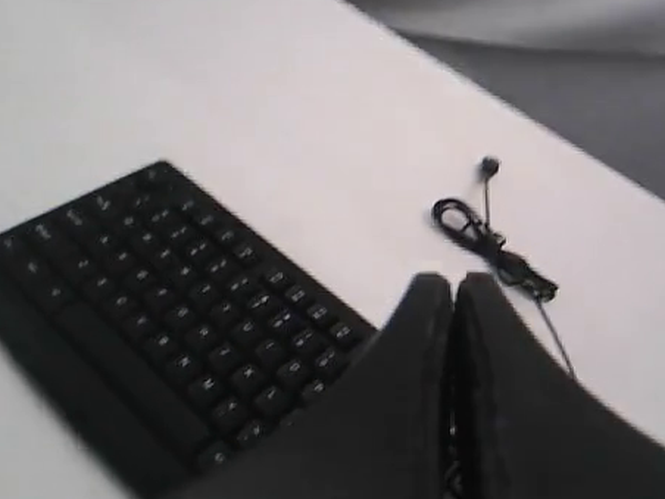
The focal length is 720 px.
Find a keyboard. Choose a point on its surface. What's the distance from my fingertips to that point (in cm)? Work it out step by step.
Where the fingertips would meet: at (451, 362), depth ≈ 12.0 cm
Keyboard: at (172, 336), depth ≈ 40.3 cm
Forward = object depth - fingertip depth = 40.3 - 12.0 = 28.3 cm
Right of the fingertips ≈ -15.0 cm
Down from the fingertips ≈ 6.4 cm
Distance = sqrt(forward^2 + right^2 + down^2) = sqrt(28.3^2 + (-15.0)^2 + 6.4^2) = 32.7 cm
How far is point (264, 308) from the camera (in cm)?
42.8
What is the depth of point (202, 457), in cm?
35.6
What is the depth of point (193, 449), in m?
0.358
